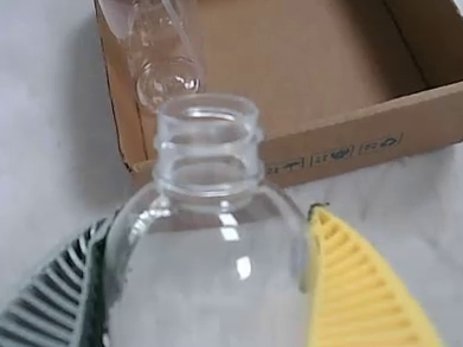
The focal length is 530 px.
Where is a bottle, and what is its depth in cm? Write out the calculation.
Position in the image: (205, 259)
Edges: (105, 252), (306, 252)
Span in pixels = 306 - 105 = 201 px
Real span ~ 4.0 cm
Distance from the camera = focal length * real span / span in pixels = 530 * 4.0 / 201 = 10.5 cm
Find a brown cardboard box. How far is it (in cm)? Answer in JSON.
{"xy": [330, 20], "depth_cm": 30.0}
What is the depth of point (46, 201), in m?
0.27
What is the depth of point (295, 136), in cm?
21.6
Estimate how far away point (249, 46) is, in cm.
29.8
